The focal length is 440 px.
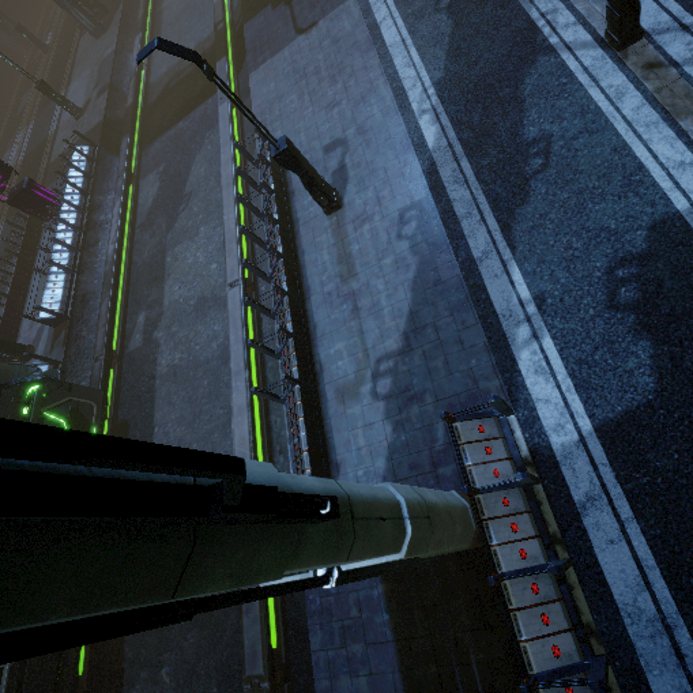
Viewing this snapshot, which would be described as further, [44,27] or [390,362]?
[44,27]

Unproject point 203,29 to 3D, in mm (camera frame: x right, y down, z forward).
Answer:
(-8074, -17946, 23376)

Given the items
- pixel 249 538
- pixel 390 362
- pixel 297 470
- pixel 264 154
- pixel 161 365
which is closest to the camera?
pixel 249 538

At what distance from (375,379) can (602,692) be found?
5.96 metres

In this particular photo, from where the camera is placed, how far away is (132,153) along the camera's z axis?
21843 mm

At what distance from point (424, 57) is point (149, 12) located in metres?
26.8

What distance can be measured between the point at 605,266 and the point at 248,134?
14.7 m

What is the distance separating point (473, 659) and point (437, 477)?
2753 millimetres

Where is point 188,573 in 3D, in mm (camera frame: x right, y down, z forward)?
(-811, 1155, 2314)

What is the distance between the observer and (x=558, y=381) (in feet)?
25.6

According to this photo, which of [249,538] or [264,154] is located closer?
[249,538]

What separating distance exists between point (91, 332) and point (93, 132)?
13.3 meters

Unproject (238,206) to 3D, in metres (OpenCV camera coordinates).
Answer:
(-3.83, -5.03, 15.14)

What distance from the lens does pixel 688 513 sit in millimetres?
6447

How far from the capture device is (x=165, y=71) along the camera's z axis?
24.0 meters

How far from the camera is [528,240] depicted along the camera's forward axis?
8.87m

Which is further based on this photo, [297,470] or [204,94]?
[204,94]

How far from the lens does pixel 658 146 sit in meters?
8.15

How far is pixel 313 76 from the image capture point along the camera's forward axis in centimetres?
1460

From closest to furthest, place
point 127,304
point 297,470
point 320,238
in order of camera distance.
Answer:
point 297,470 → point 320,238 → point 127,304

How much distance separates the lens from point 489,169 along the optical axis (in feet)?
32.4

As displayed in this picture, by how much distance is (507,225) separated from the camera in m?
9.22

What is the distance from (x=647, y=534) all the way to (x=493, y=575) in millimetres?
2391
